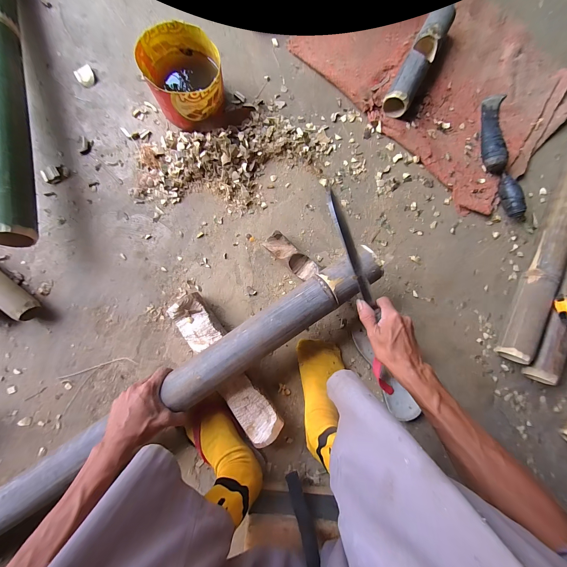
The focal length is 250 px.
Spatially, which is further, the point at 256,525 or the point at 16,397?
the point at 16,397

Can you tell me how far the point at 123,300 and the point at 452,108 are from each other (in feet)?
2.768

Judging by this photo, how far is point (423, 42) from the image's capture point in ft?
1.805

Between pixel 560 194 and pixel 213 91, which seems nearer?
pixel 213 91

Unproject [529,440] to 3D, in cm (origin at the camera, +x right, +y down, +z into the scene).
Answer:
(51.3, 32.7, 51.8)

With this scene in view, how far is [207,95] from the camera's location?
18.31 inches

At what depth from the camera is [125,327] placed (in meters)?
0.513

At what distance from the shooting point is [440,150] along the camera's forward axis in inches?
22.09

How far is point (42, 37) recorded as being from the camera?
51.2 cm

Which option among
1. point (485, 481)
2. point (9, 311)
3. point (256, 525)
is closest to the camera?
point (485, 481)

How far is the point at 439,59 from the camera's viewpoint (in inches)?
21.88

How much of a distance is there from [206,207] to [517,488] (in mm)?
617

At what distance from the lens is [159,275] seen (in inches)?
20.46

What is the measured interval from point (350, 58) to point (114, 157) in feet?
1.834

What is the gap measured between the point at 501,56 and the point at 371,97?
1.126ft

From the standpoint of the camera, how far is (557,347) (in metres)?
0.490

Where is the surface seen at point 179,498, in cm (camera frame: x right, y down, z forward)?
(-12.7, 26.1, 30.2)

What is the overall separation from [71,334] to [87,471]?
0.292m

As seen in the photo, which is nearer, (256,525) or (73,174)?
(256,525)

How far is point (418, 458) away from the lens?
0.602ft

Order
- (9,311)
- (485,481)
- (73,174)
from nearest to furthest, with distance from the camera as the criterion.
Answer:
1. (485,481)
2. (9,311)
3. (73,174)

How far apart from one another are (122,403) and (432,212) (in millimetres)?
701

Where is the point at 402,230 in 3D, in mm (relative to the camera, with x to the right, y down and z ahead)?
(268, -120, 557)
